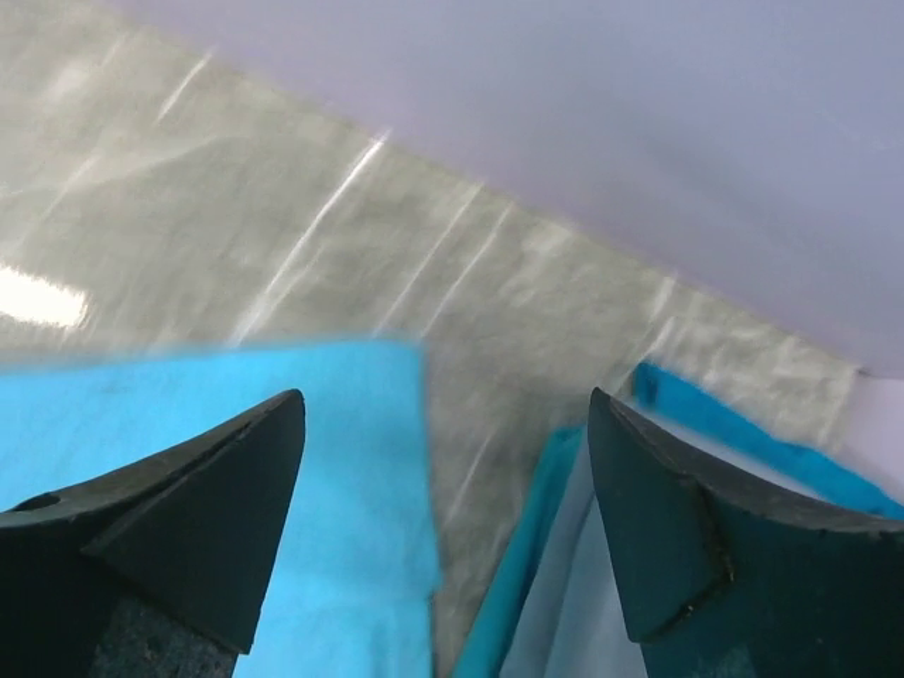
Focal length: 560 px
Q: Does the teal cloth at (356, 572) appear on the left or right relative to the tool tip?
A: The side of the gripper that the teal cloth at (356, 572) is on is the left.
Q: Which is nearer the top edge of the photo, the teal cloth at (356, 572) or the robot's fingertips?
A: The robot's fingertips are nearer the top of the photo than the teal cloth at (356, 572).
